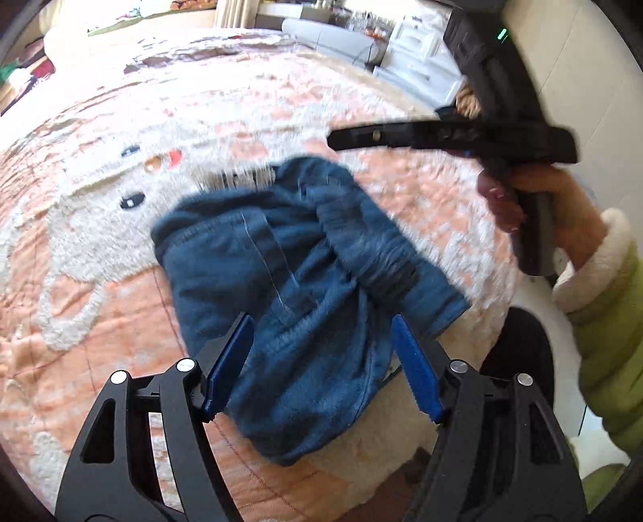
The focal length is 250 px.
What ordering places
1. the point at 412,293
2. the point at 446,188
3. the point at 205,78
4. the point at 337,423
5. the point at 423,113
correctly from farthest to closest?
the point at 423,113
the point at 205,78
the point at 446,188
the point at 412,293
the point at 337,423

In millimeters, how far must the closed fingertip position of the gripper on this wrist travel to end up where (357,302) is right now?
24

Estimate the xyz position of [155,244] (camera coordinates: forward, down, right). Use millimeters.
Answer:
(154, -9, -122)

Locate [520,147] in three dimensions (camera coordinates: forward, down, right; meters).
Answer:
(0.094, -0.061, 0.111)

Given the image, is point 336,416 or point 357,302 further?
point 357,302

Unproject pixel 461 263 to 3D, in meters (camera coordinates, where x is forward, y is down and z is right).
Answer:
(0.242, 0.007, 0.155)

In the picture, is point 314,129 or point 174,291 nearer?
point 174,291

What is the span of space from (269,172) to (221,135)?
134 mm

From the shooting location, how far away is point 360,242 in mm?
148

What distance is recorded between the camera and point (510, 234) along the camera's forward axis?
0.16 metres

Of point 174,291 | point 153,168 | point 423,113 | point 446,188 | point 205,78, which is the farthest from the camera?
point 423,113

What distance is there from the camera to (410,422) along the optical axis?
0.14 metres

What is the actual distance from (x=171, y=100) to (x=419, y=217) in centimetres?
46.1

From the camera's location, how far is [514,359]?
0.657 feet

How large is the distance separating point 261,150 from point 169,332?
0.23m

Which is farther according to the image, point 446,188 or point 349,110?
point 349,110

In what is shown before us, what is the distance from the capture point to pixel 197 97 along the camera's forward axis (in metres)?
0.34

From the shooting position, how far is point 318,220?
0.540 feet

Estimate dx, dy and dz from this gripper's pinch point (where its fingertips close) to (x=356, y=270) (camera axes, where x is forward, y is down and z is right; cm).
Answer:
(0.9, -2.7, 2.1)

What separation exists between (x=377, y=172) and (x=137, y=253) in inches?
11.46

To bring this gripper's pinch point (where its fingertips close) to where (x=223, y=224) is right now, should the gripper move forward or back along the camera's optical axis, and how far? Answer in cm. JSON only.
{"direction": "forward", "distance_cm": 2.2}

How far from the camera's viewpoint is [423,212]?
0.28 metres

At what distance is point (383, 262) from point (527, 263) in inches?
5.57

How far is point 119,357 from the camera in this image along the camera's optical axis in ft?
0.40

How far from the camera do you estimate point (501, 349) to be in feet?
0.70

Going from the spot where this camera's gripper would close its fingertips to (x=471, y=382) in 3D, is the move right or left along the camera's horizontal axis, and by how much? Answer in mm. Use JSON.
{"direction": "right", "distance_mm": 47}

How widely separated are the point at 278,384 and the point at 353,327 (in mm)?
51
